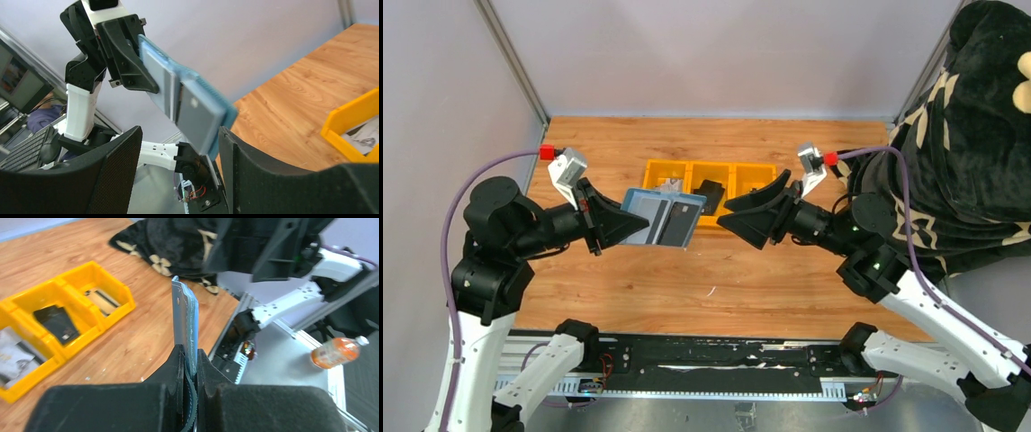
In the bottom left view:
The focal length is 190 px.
- The orange bottle at x=339, y=352 less wide than 0.24 meters?
- Yes
- the depth at the orange bottle at x=339, y=352? (in m) Tell me briefly.
- Roughly 0.749 meters.
- Tell me the distance from the viewpoint to the pale sheet at x=14, y=360. (in m) Answer in a sentence.
- I'd say 0.420 meters.
